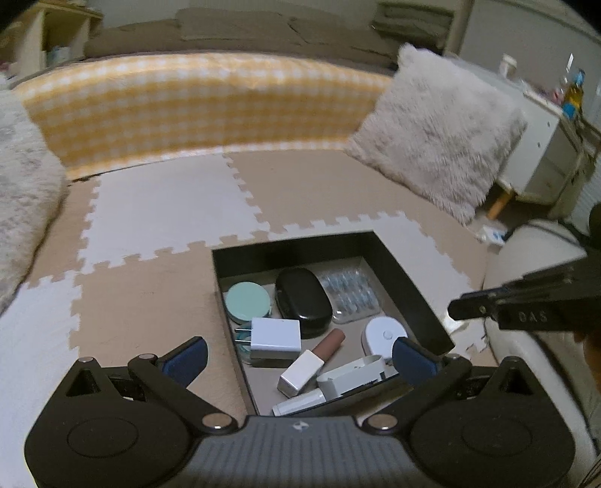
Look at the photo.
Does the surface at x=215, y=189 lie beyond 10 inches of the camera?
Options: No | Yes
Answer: Yes
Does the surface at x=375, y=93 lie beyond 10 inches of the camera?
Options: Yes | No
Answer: Yes
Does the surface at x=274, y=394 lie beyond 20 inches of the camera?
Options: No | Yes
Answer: No
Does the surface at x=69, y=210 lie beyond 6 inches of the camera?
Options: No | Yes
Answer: Yes
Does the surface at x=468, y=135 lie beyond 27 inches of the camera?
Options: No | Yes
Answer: No
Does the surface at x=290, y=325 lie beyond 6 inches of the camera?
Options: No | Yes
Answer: Yes
